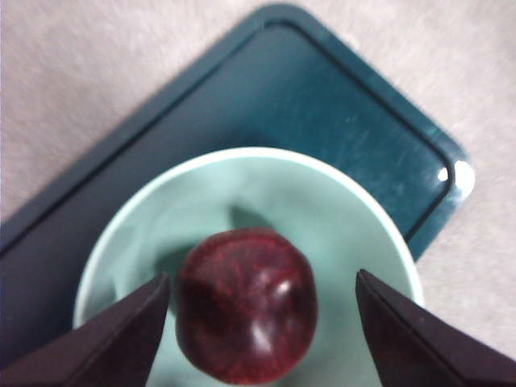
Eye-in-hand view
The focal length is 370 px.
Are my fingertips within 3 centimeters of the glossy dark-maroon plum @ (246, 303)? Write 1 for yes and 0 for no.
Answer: 1
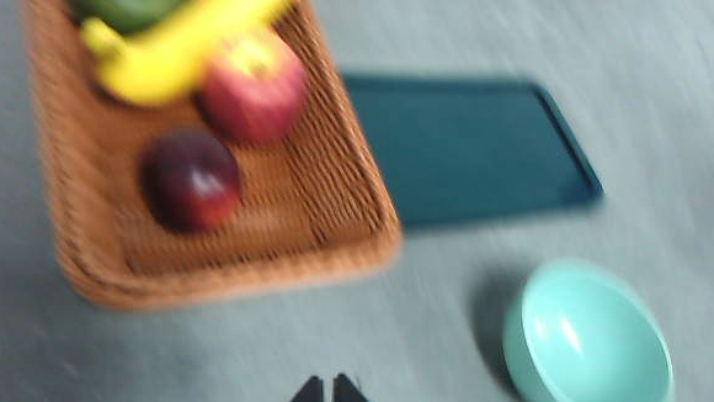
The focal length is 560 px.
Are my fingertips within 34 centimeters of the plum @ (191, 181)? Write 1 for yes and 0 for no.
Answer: 1
